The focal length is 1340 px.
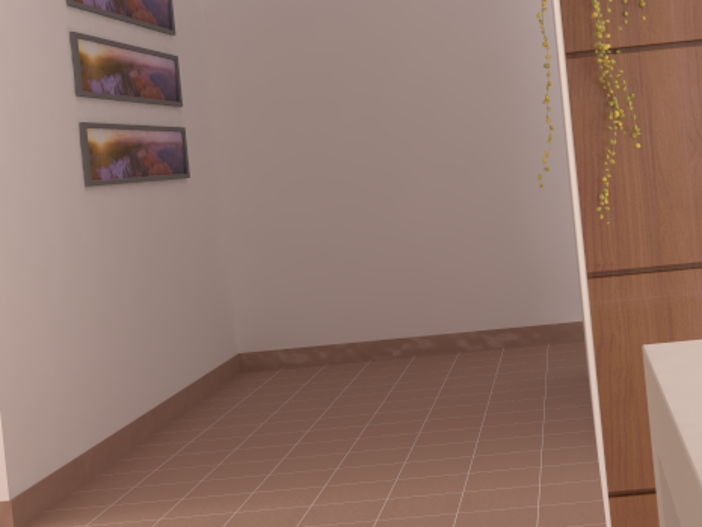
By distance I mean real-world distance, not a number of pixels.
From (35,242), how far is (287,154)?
263 centimetres

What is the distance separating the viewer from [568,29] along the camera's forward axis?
2.36 m

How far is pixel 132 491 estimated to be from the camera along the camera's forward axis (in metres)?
4.80

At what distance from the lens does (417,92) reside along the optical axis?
23.4 feet

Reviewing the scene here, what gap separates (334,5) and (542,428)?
9.98 feet

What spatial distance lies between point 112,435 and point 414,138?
100 inches

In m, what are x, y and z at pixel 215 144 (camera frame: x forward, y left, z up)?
(7.26, 0.72, 0.64)

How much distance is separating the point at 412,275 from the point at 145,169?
1.77 meters

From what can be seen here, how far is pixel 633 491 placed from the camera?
244 centimetres

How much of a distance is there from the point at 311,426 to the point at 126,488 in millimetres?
957

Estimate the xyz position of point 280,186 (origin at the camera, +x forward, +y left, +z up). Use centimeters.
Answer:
(728, 38, 42)

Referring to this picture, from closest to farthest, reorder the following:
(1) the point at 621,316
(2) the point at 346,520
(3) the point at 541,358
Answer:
1. (1) the point at 621,316
2. (2) the point at 346,520
3. (3) the point at 541,358

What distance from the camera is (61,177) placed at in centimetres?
507

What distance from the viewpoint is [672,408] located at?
116cm

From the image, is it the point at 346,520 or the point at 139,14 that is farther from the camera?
the point at 139,14

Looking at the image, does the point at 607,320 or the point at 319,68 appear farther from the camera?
the point at 319,68

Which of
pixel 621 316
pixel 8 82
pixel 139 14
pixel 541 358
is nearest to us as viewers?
pixel 621 316

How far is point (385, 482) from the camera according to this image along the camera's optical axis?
176 inches

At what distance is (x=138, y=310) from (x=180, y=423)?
22.2 inches

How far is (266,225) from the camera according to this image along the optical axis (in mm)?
7307

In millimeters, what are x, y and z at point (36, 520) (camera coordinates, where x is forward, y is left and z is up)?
(4561, 1002, -822)

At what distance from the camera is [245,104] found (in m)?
7.27

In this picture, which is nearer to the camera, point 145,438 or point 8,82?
point 8,82
